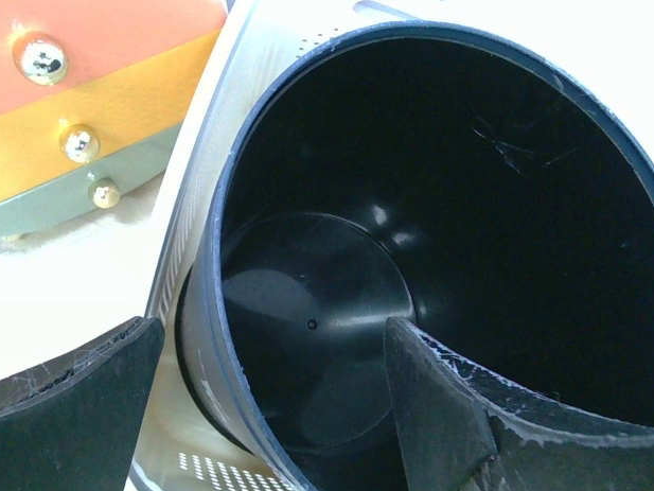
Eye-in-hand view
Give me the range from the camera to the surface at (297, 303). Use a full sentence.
Relative to the camera, the surface at (297, 303) sits at a depth of 40 cm.
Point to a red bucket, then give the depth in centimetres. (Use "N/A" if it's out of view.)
N/A
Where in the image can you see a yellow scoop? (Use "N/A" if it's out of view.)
N/A
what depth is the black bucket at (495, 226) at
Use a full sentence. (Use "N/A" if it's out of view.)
The depth of the black bucket at (495, 226) is 31 cm.
